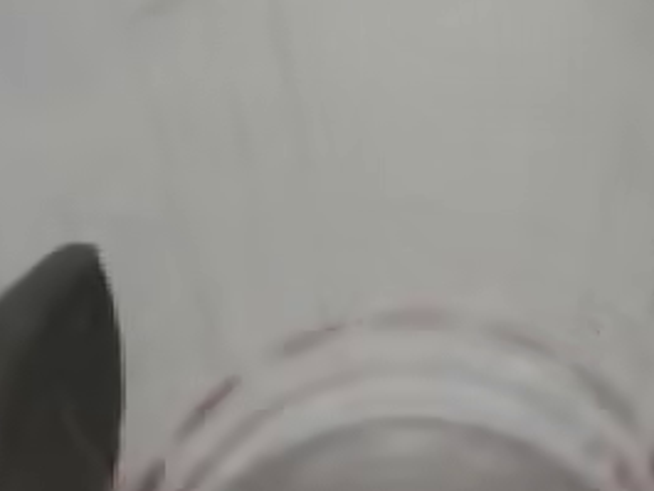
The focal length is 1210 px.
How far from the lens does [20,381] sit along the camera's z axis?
10.1 centimetres

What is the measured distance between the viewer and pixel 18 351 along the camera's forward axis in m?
0.101

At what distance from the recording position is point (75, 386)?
4.45 inches

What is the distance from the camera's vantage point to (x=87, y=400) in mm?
117

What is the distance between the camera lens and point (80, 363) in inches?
4.46

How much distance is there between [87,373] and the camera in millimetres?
116
